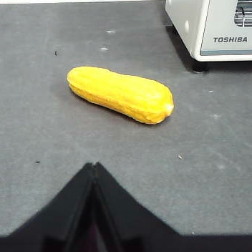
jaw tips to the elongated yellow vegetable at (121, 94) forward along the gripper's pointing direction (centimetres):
21.8
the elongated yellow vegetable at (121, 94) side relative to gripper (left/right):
right
